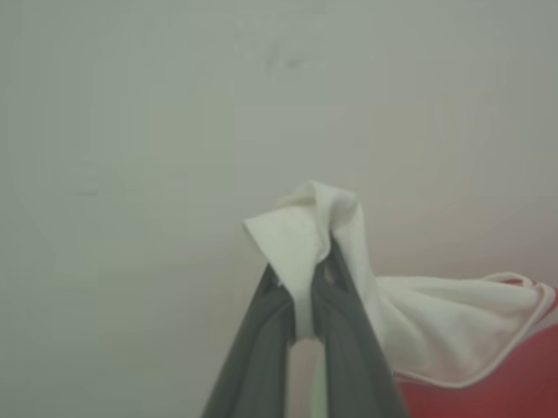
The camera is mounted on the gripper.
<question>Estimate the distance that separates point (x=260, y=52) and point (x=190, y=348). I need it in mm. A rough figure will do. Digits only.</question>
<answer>230</answer>
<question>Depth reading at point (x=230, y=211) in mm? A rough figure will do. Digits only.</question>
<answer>246</answer>
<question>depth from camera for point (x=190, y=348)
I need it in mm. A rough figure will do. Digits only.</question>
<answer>291</answer>
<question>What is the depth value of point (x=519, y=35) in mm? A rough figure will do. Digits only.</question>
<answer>203</answer>
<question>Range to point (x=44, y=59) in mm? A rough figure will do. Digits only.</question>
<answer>212</answer>
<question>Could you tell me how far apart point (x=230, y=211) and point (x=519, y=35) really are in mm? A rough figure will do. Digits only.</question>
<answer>223</answer>
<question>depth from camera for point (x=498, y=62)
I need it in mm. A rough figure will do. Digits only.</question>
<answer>209</answer>
